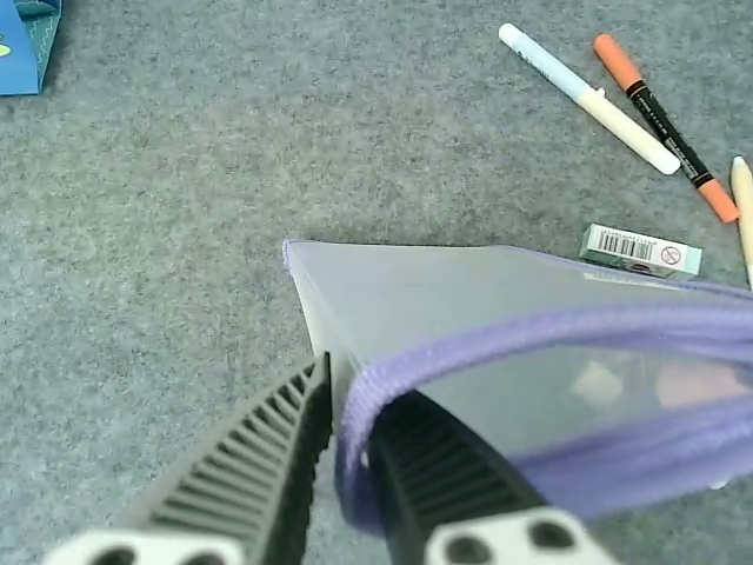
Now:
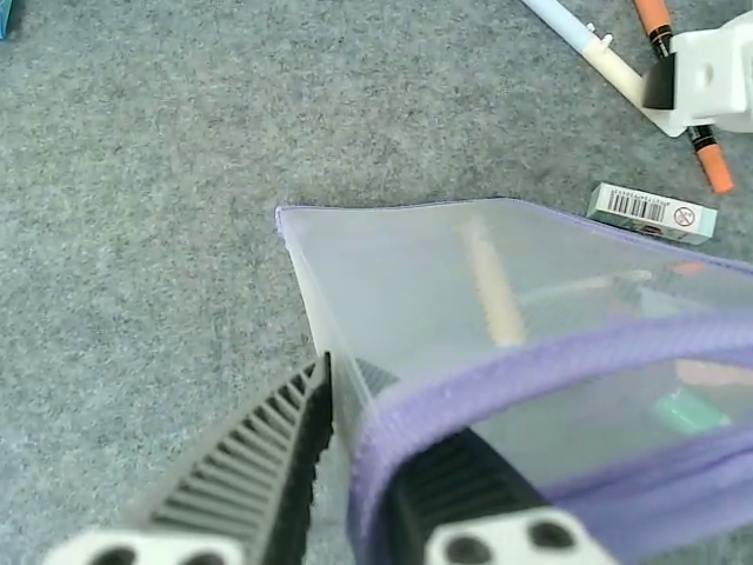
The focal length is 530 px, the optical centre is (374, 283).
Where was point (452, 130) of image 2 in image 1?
[451, 175]
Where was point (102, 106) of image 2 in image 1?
[128, 154]
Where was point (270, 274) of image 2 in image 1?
[280, 309]
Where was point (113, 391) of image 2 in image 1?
[129, 421]
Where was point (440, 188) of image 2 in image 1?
[441, 229]
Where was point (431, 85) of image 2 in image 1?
[431, 135]
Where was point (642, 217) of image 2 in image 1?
[631, 255]
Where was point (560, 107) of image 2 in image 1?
[552, 155]
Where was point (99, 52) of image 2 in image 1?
[126, 105]
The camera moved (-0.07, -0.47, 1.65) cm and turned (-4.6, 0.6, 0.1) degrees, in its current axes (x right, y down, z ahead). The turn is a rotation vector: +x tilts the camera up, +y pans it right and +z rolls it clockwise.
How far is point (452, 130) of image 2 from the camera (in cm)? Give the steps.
In image 1: (451, 175)
Lens distortion: small
With the camera's turn undone = (451, 175) rotated by (4.6, -0.6, -0.1) degrees = (447, 130)
Shift in x = 447 − 452 = -5 px, too small to triangulate
Estimated depth ≈ 30.4 cm
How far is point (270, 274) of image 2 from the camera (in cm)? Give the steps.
In image 1: (280, 309)
Lens distortion: small
With the camera's turn undone = (280, 309) rotated by (4.6, -0.6, -0.1) degrees = (274, 267)
Shift in y = 267 − 274 = -7 px, too small to triangulate
Estimated depth ≈ 29.1 cm
